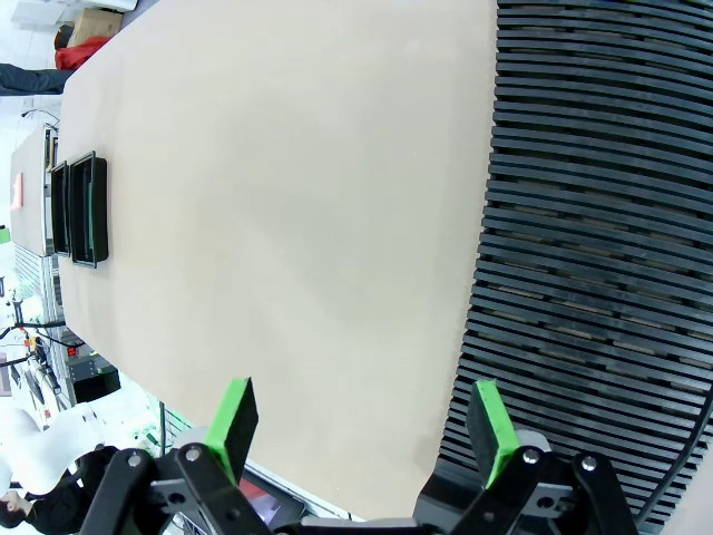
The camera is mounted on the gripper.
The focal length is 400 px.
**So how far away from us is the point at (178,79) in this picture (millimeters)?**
409

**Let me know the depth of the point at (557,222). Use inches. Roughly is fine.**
8

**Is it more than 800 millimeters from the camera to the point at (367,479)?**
no

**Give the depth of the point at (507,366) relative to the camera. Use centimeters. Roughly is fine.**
23

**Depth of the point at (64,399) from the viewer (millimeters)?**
1768

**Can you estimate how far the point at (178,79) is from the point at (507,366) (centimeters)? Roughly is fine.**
46

